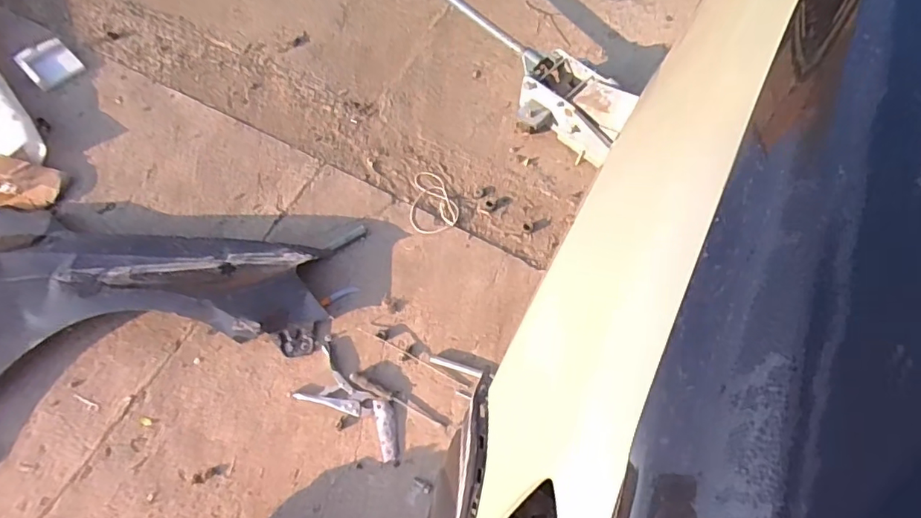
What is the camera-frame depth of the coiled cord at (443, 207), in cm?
163.2
